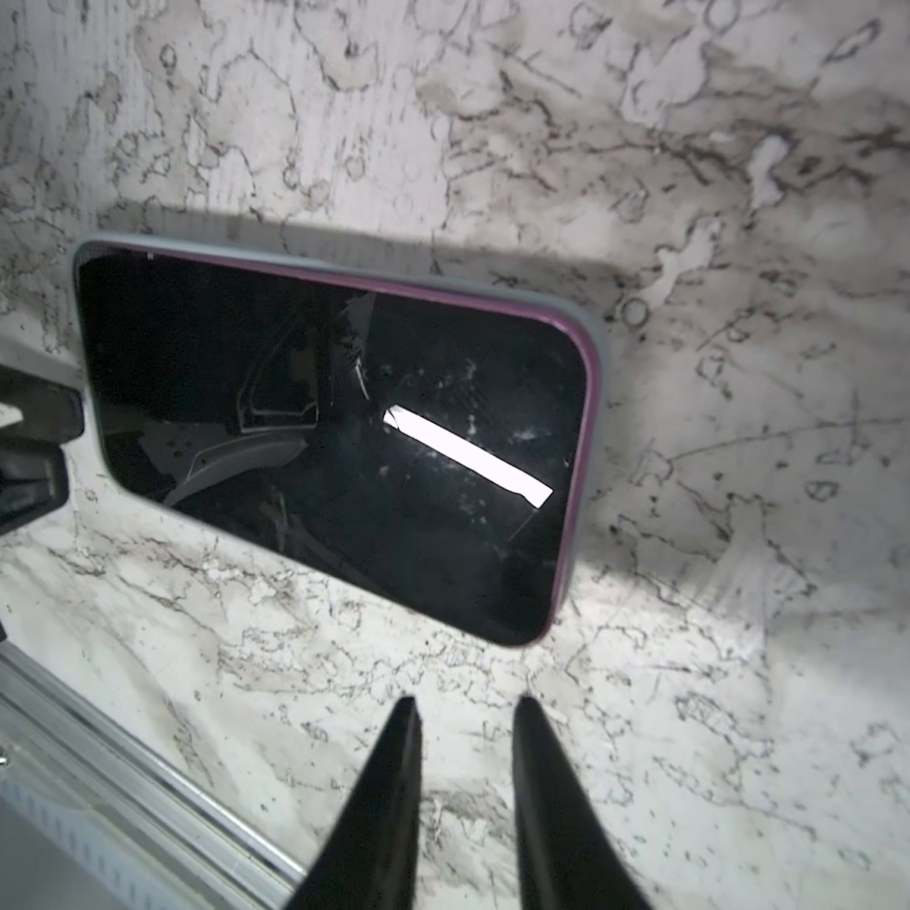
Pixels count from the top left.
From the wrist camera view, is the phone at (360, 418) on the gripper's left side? Yes
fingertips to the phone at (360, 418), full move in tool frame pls Left 0.9 in, up 1.5 in, forward 1.7 in
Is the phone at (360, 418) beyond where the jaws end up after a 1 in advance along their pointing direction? Yes
